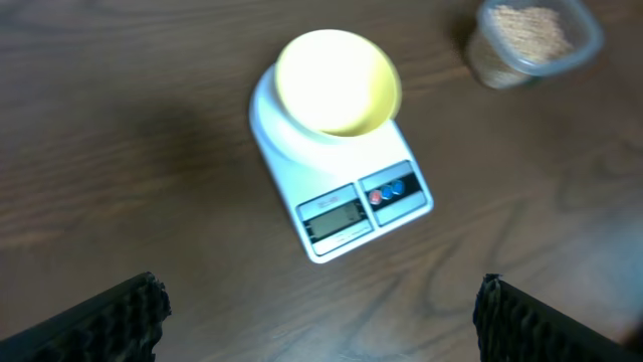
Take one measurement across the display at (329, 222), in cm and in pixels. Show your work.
Actual span: about 5.3 cm
Edge pixels: (312, 231), (357, 210)
Apparent span = sqrt((357 - 312)^2 + (231 - 210)^2) = 50 px
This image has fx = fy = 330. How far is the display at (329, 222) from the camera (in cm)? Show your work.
Distance = focal length * actual span / apparent span = 330 * 5.3 / 50 = 35.0 cm
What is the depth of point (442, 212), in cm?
38.1
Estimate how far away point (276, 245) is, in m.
0.33
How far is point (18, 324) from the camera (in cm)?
27.0
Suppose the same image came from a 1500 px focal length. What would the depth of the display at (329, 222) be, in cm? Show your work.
Distance = focal length * actual span / apparent span = 1500 * 5.3 / 50 = 159.0 cm
